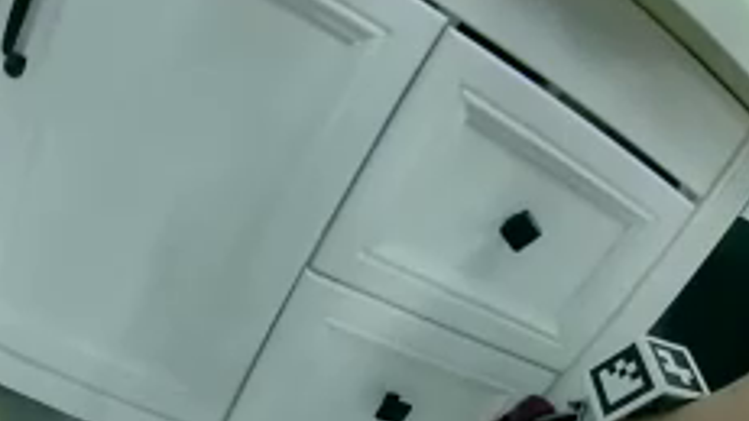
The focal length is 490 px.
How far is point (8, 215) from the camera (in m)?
0.326
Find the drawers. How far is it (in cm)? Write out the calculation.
Location: (507, 195)
Opposite edges: (447, 324), (573, 112)
Size in pixels = √((573 − 447)² + (324 − 112)²) = 247 px
Real size ≈ 21.4 cm
Distance from the camera = focal length × real size ÷ size in pixels = 490 × 21.4 ÷ 247 = 42.5 cm
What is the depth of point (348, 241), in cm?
39.3
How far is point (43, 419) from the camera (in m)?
0.502
